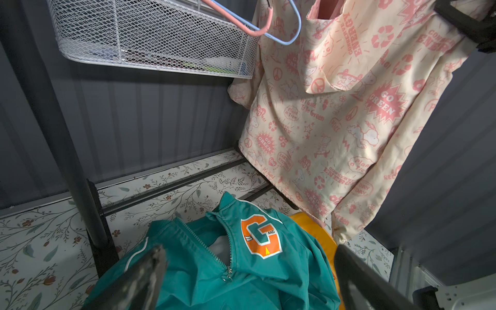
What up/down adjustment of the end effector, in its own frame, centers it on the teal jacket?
Shift 0.209 m down to line up.
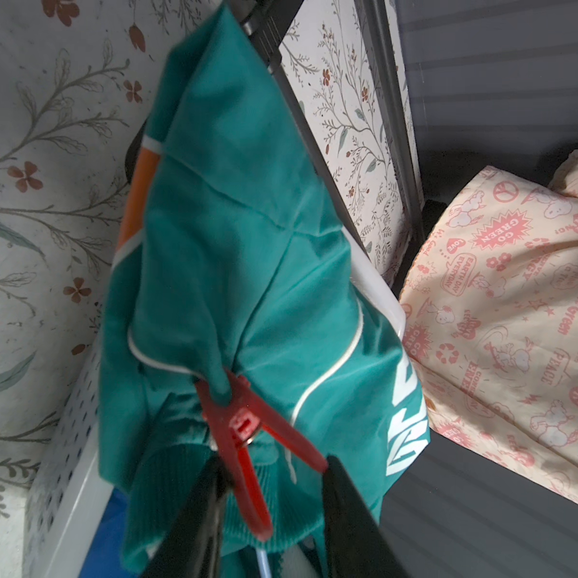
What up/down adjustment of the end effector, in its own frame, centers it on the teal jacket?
Shift 0.042 m up to line up.
